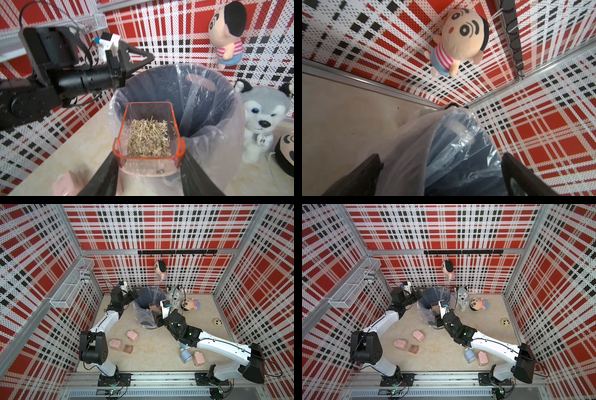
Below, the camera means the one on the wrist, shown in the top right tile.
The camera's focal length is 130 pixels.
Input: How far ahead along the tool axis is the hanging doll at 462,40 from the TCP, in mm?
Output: 227 mm
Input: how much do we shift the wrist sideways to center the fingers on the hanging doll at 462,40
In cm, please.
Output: 5.0 cm to the right
